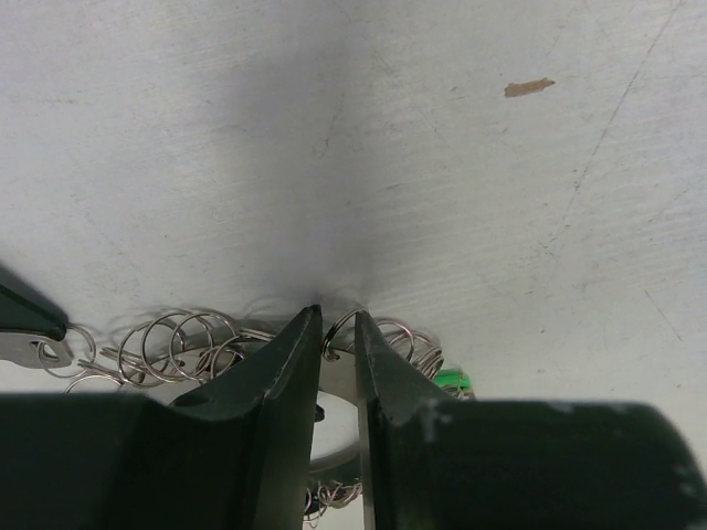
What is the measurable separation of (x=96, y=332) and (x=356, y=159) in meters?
0.109

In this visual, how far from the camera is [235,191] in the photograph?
120 millimetres

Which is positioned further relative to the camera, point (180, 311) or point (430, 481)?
point (180, 311)

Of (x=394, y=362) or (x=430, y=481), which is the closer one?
(x=430, y=481)

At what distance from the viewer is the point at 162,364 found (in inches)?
6.40

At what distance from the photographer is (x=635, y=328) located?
180 mm

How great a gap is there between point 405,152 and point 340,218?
0.027 meters

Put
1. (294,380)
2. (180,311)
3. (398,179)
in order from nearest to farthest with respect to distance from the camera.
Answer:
(294,380)
(398,179)
(180,311)

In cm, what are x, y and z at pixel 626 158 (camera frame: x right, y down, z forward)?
(8.0, -3.3, 12.5)

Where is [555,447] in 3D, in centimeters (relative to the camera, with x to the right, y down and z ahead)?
(1.5, 1.3, 3.1)

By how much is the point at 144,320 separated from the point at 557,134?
0.467 feet

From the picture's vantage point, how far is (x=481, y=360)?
0.605 feet

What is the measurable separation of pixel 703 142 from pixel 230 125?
0.133m

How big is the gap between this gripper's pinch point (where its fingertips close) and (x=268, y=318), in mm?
25

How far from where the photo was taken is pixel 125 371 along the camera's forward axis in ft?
0.531

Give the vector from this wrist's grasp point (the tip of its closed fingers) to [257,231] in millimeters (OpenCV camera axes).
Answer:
(-23, -29, -20)

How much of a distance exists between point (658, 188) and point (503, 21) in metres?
0.077

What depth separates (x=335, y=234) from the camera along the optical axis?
0.133 m

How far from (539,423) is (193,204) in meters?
0.110

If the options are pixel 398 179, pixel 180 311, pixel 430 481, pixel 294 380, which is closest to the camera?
pixel 430 481

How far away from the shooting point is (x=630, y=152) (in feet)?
0.407

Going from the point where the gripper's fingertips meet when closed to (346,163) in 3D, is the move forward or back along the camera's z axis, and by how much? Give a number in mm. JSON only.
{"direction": "back", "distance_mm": 32}

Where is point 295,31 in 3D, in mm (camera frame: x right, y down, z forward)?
(-12, -53, 95)

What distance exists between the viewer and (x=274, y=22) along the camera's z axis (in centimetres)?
9.4

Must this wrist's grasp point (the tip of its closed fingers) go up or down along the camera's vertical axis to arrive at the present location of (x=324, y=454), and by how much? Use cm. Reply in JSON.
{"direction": "down", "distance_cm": 7.9}

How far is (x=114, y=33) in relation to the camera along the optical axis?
0.092 m
